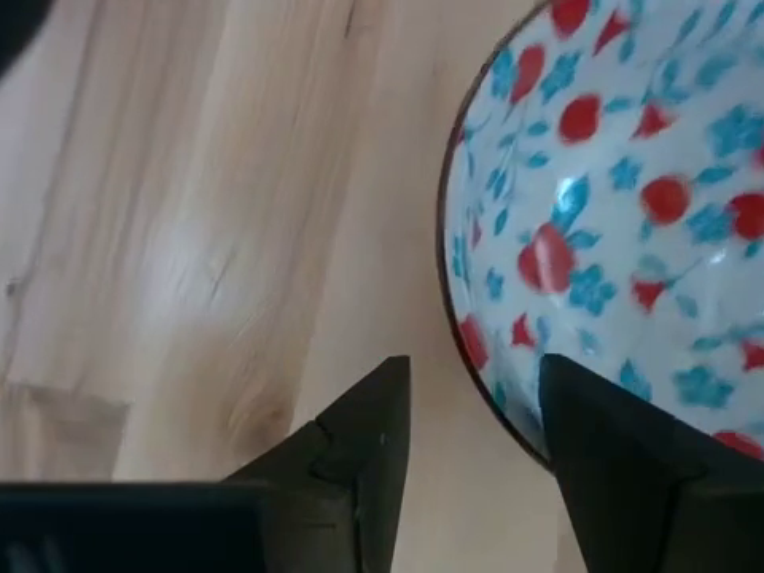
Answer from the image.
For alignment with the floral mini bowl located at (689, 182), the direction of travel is right.
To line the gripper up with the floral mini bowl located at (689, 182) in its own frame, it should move 6.6 centimetres to the right and 3.4 centimetres up.
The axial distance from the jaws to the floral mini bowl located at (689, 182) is 5.8 centimetres.
